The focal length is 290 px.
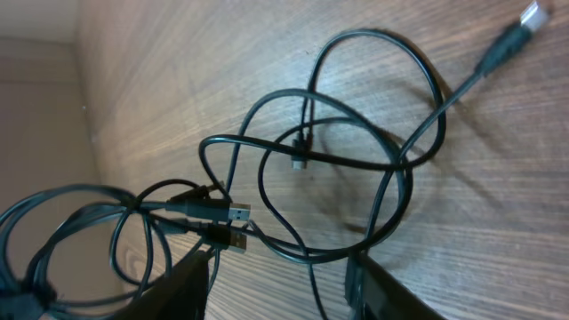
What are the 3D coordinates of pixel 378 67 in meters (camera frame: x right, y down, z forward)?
(0.054, -0.052, 0.162)

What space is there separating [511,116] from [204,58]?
0.863 ft

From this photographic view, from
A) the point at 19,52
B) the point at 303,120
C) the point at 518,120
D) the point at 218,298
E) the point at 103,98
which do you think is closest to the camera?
the point at 518,120

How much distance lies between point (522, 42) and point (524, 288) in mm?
107

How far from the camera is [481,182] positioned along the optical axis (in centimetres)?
13.4

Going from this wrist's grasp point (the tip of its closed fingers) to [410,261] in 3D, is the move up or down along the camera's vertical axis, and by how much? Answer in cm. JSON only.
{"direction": "down", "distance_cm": 2.5}

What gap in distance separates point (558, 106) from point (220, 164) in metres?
0.260

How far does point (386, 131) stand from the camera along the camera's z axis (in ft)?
0.540

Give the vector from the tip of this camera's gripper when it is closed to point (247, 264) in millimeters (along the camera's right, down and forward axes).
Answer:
(-35, 75, 205)

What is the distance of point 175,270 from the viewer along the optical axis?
0.247ft

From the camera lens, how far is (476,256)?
0.461ft

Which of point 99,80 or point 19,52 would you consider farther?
point 19,52

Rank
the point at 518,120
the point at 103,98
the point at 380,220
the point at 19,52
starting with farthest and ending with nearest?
the point at 19,52 > the point at 103,98 > the point at 380,220 > the point at 518,120

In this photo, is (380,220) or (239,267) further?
(239,267)

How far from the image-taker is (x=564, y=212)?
115 millimetres

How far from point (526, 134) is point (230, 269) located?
0.972 ft

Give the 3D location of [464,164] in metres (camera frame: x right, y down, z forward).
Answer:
(0.088, 0.002, 0.138)

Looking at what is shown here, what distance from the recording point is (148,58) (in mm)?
410

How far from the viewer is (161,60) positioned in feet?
1.240

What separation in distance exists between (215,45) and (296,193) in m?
0.165

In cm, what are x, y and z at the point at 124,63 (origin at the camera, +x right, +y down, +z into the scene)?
(-26.9, -16.4, 49.1)

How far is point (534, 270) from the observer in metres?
0.125

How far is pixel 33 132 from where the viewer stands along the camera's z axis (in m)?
0.728

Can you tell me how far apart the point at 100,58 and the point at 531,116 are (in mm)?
707

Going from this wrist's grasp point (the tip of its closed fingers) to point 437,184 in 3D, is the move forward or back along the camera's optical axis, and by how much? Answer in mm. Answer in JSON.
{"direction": "forward", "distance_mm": 54}

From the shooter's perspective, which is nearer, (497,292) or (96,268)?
(497,292)

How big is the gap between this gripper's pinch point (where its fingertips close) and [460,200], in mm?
101
